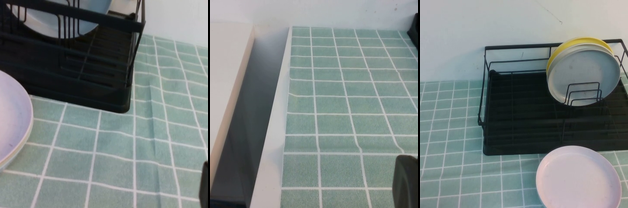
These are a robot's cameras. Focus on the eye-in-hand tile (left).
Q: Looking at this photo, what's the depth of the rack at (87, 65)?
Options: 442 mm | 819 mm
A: 442 mm
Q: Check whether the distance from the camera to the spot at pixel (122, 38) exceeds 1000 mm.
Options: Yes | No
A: No
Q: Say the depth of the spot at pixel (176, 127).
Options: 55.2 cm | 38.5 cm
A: 38.5 cm
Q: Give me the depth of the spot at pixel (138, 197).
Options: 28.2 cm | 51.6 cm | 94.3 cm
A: 28.2 cm
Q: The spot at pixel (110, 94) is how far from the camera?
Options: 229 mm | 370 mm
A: 370 mm
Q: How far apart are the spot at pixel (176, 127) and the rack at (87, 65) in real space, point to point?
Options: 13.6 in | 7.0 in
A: 7.0 in
